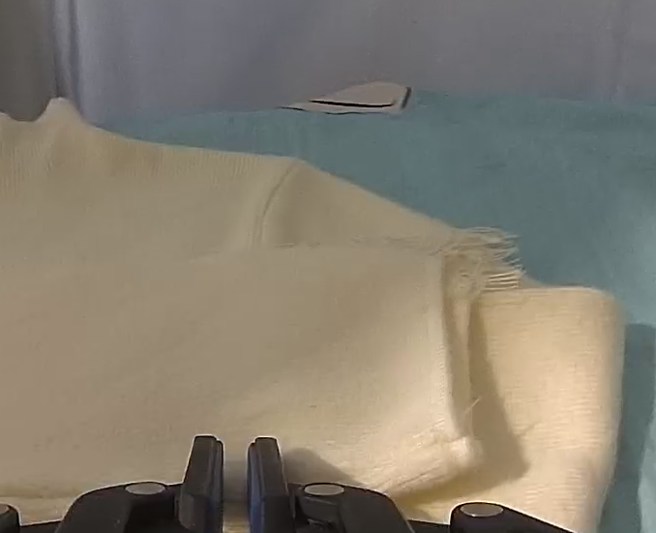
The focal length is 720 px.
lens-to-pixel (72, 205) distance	0.266m
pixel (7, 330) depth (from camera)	0.204m
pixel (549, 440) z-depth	0.168m
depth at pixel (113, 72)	0.407m
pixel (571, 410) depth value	0.175m
